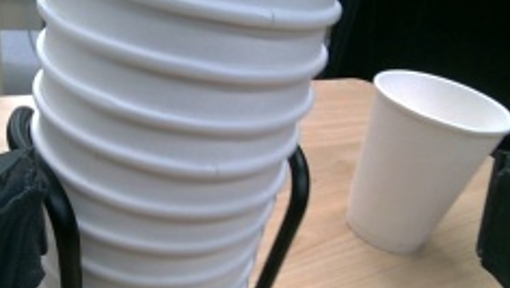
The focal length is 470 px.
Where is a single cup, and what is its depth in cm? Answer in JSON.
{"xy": [420, 161], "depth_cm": 29.1}
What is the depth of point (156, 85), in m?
0.113
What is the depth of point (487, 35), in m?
1.204
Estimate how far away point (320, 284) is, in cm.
29.7
